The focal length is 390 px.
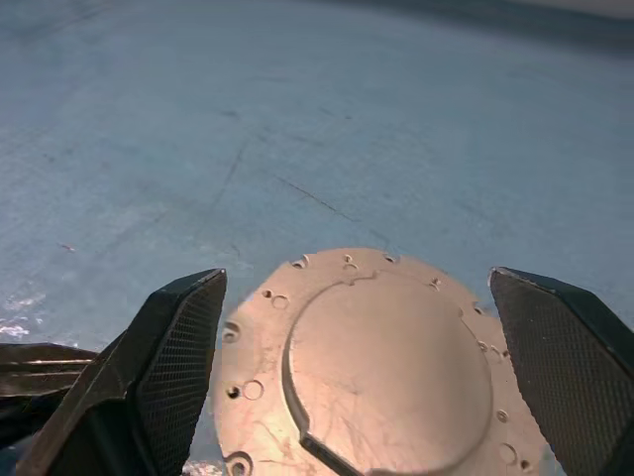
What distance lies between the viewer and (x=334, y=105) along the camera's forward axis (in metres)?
0.30

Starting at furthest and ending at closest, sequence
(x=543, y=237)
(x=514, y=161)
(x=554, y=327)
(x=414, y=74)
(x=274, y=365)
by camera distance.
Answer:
1. (x=414, y=74)
2. (x=514, y=161)
3. (x=543, y=237)
4. (x=274, y=365)
5. (x=554, y=327)

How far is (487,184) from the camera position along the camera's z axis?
24.0cm

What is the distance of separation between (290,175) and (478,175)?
11.8 cm

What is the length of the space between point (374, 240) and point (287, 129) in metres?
0.12

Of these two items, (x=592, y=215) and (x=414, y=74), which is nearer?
(x=592, y=215)

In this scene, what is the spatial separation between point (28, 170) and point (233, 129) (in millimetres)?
130

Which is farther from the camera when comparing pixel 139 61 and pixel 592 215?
pixel 139 61

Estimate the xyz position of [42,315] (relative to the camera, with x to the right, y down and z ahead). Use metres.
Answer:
(-0.120, 0.033, 0.171)

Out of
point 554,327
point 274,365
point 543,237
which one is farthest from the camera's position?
point 543,237

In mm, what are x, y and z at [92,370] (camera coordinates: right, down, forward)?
(-36, 21, 62)

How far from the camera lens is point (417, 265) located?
0.13 metres

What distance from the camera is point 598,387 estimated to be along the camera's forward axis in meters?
0.07

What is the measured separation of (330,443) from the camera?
0.09 m

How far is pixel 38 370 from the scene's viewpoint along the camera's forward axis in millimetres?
120

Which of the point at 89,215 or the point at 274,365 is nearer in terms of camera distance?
the point at 274,365

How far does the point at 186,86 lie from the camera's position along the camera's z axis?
1.035ft

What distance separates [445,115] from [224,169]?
16.9cm

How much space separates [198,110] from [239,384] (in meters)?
0.24

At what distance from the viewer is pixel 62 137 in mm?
264

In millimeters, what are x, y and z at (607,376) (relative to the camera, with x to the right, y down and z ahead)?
(48, 22, 63)

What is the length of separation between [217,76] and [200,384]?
0.30 metres

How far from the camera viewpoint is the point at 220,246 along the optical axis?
0.20 m
